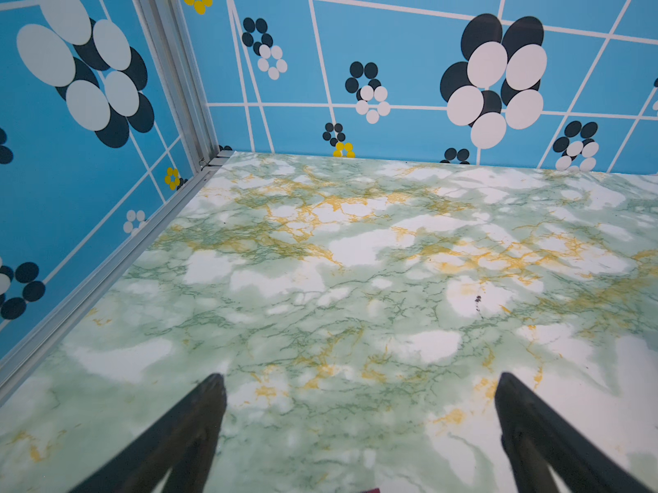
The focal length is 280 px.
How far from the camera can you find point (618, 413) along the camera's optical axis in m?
0.17

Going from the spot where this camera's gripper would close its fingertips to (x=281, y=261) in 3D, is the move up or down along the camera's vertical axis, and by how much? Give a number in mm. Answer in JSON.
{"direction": "up", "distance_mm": 32}

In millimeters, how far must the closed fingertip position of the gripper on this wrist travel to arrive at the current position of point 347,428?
99

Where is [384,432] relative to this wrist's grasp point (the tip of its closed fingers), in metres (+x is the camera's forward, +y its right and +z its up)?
(0.077, 0.026, -0.061)

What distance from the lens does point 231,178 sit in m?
0.40

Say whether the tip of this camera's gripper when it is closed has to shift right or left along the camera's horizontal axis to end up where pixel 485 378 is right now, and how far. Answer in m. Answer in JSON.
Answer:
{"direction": "right", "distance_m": 0.102}

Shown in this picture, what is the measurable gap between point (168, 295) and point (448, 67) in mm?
432

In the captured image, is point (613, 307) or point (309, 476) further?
point (613, 307)

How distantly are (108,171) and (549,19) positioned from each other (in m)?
0.57

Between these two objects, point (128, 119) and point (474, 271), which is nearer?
point (474, 271)

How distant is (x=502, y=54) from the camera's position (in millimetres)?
349

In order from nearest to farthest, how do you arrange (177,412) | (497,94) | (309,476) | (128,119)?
1. (177,412)
2. (309,476)
3. (128,119)
4. (497,94)

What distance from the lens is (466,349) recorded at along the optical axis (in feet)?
0.67

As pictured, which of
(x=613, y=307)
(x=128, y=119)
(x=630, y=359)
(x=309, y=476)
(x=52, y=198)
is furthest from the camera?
(x=128, y=119)

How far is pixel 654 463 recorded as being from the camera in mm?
148

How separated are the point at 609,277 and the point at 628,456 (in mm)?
157

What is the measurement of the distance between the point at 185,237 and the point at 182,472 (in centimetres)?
25.5

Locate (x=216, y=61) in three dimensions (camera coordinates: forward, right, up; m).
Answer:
(0.407, -0.161, 0.253)

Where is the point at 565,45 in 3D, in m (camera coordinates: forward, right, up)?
(0.331, 0.324, 0.258)

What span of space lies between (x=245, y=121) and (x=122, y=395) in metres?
0.38

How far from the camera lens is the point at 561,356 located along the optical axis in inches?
7.64

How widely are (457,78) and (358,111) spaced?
0.497 feet

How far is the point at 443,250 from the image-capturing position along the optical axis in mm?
277

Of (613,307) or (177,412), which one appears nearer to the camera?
(177,412)

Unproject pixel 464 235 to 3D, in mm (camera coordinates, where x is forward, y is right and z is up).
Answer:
(292, 151, 12)

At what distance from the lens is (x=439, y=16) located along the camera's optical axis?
335 millimetres

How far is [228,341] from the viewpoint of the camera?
0.22 metres
